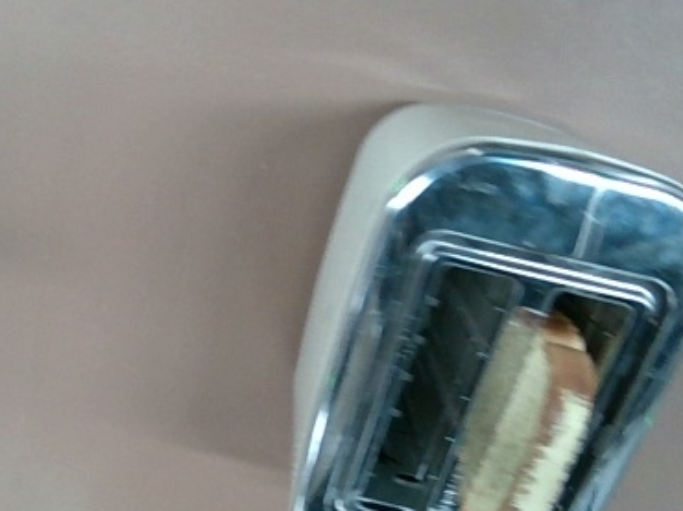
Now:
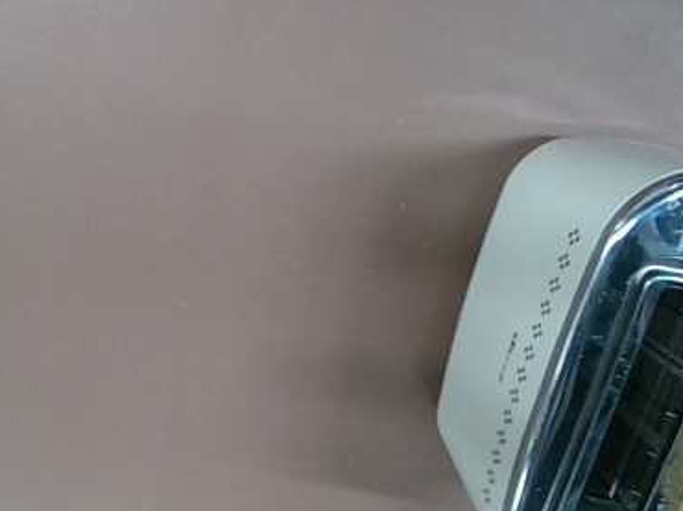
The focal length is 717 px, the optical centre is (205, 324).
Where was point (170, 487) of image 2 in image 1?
[37, 440]
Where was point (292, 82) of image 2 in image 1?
[148, 29]
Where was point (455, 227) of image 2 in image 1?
[316, 192]
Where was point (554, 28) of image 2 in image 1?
out of view
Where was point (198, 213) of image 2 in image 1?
[56, 162]
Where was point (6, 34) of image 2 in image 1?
out of view
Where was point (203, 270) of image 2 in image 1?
[63, 222]
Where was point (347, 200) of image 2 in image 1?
[206, 157]
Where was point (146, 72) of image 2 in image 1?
[0, 12]
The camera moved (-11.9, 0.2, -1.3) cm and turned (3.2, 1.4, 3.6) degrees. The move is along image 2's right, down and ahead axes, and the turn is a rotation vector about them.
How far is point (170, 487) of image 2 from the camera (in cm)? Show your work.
In image 1: (37, 440)
Lens distortion: small
With the camera's turn undone = (37, 440) rotated by (-3.2, -1.4, -3.6) degrees = (25, 493)
Shift in x = 25 - 170 = -145 px
Pixels from centre = 25 - 205 = -180 px
Depth = (focal length × move right - pixels from centre × move ahead) / shift = (717 × (-11.9) - (-180) × (-1.3)) / (-145) = (-8532.3 - 234) / (-145) = -8766.3 / (-145) = 60.5 cm
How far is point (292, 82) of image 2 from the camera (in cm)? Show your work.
In image 1: (148, 29)
Lens distortion: small
With the camera's turn undone = (148, 29) rotated by (-3.2, -1.4, -3.6) degrees = (115, 79)
Shift in x = 115 - 292 = -177 px
Pixels from centre = 115 - 205 = -90 px
Depth = (focal length × move right - pixels from centre × move ahead) / shift = (717 × (-11.9) - (-90) × (-1.3)) / (-177) = (-8532.3 - 117) / (-177) = -8649.3 / (-177) = 48.9 cm
